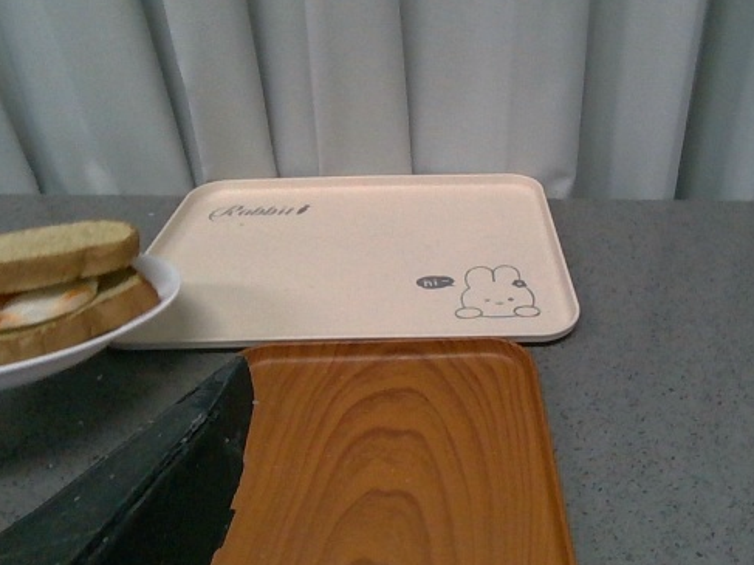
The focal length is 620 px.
**Question:** For the fingertips to meet the plate at (17, 373), what sideways, vertical and forward/back shift is required, in cm?
**Answer:** left: 24.7 cm, then down: 17.0 cm, then forward: 17.9 cm

